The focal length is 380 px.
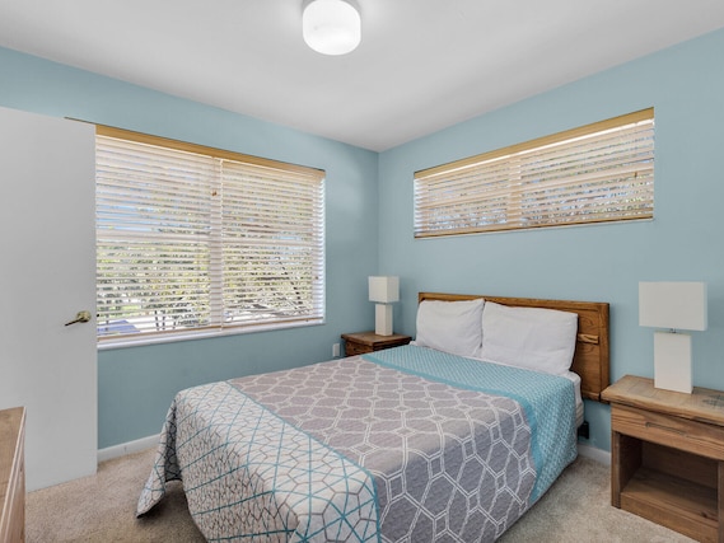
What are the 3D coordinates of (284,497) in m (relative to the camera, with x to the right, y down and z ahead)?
(-0.24, 0.69, 1.16)

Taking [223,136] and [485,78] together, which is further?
[223,136]

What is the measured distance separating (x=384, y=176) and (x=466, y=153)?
1052mm

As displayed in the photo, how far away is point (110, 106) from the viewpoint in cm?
259

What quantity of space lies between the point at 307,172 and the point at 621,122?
2.50 meters

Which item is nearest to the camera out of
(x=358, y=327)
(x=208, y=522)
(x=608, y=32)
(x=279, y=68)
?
(x=208, y=522)

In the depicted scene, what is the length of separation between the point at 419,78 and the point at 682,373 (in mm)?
2320

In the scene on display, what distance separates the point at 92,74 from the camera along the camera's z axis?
2529 mm

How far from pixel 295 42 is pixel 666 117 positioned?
86.4 inches

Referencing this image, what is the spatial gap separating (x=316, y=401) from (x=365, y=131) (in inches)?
99.9

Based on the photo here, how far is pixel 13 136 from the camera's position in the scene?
2139 mm

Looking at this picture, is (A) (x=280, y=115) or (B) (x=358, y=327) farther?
(B) (x=358, y=327)

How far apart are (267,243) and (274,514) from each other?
8.16 ft

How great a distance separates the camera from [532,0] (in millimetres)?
1778

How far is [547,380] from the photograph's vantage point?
221 cm

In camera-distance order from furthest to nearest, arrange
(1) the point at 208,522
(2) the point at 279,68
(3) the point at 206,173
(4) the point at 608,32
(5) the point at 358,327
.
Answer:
(5) the point at 358,327
(3) the point at 206,173
(2) the point at 279,68
(4) the point at 608,32
(1) the point at 208,522

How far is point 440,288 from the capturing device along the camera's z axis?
3.48 m

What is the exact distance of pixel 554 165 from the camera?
8.77ft

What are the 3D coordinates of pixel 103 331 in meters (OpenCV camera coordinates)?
(-1.75, 0.41, 2.61)

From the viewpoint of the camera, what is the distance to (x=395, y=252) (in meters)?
3.95

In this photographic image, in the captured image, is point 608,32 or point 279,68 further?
point 279,68

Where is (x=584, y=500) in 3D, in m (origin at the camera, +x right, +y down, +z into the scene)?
(1.21, 1.24, 2.00)

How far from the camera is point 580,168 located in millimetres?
2532
